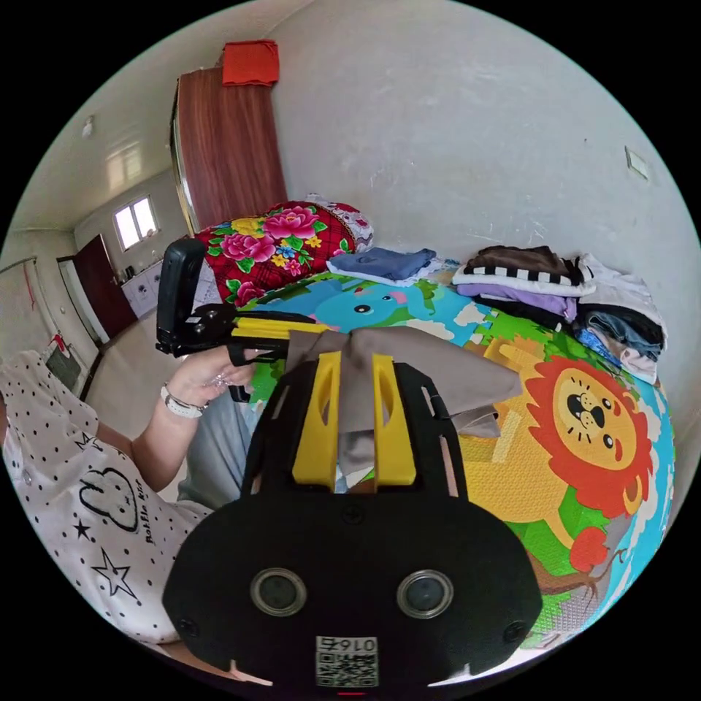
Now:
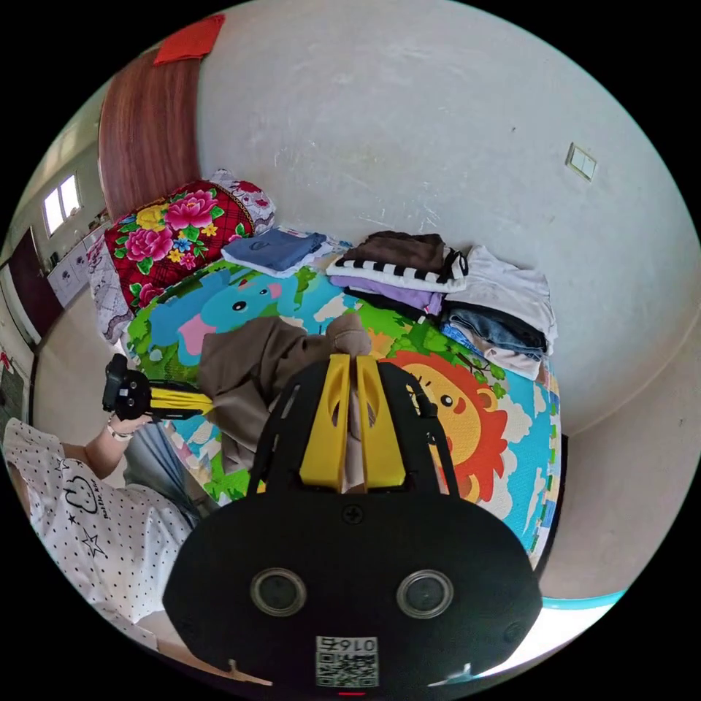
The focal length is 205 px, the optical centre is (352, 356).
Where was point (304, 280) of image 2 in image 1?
[427, 290]
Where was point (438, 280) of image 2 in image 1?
[571, 283]
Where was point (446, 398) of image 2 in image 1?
[606, 401]
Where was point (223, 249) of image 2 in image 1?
[329, 261]
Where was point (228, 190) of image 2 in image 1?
[327, 208]
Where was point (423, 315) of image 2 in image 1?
[560, 322]
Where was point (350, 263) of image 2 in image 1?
[481, 270]
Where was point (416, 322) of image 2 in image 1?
[554, 330]
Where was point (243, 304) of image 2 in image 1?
[366, 307]
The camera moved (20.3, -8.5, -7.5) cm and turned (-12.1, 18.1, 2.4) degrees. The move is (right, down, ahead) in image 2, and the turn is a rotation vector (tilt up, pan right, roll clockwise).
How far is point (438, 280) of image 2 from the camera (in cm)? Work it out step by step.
Same point in image 1: (571, 283)
Lens distortion: too large to triangulate
Depth ≈ 50.2 cm
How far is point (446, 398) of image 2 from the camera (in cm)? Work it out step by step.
Same point in image 1: (606, 401)
Lens distortion: too large to triangulate
Depth ≈ 43.9 cm
